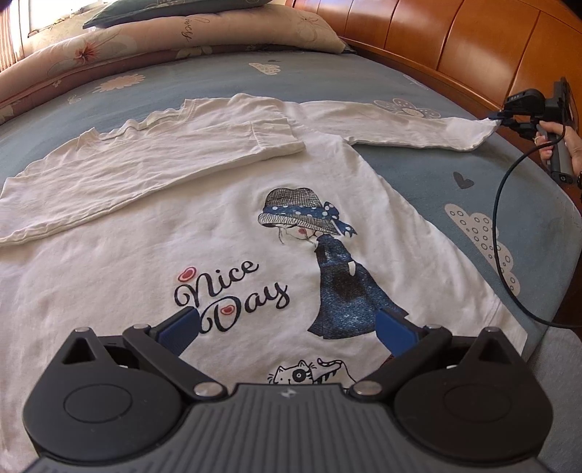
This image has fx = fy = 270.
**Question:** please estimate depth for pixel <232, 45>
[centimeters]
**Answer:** Looks like 72.0 centimeters.

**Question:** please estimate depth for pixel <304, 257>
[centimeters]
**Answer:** Looks like 21.0 centimeters.

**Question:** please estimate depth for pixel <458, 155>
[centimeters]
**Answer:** Looks like 37.2 centimeters.

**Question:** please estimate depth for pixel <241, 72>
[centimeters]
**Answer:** Looks like 53.8 centimeters.

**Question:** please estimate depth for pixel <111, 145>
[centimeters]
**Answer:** Looks like 30.3 centimeters.

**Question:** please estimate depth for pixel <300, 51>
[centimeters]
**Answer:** Looks like 81.4 centimeters.

